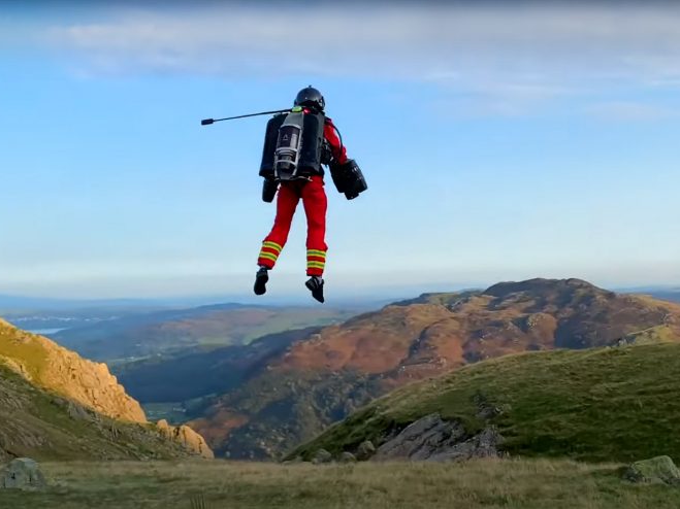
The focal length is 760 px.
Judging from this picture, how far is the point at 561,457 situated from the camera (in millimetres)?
43504

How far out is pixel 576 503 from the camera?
66.8ft

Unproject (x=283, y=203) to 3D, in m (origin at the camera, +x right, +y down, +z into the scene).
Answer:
(-0.90, -0.82, 12.07)

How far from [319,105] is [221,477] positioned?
2044cm

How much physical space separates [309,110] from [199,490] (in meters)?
16.9

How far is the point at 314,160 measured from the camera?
10970 millimetres

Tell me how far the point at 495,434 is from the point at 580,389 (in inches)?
330

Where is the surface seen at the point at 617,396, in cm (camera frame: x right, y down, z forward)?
(1836, 938, 5080)

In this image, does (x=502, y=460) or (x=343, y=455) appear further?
(x=343, y=455)

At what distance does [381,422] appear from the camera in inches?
2306

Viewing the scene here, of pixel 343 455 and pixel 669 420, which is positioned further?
pixel 343 455

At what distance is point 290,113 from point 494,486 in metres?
15.7

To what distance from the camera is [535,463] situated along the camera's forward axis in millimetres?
29927

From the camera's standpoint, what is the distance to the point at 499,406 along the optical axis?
53.5 m

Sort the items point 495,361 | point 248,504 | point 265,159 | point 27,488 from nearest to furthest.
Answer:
point 265,159
point 248,504
point 27,488
point 495,361

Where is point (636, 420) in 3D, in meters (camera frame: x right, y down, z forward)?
(17.84, 10.03, 46.29)

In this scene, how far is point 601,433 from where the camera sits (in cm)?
4570

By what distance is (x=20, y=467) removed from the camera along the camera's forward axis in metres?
26.5

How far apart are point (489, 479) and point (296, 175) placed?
57.0ft

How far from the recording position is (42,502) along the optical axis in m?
23.2

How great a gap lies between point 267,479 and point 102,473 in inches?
356

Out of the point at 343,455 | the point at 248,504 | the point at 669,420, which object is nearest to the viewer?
the point at 248,504

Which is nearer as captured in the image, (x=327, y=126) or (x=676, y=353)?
(x=327, y=126)
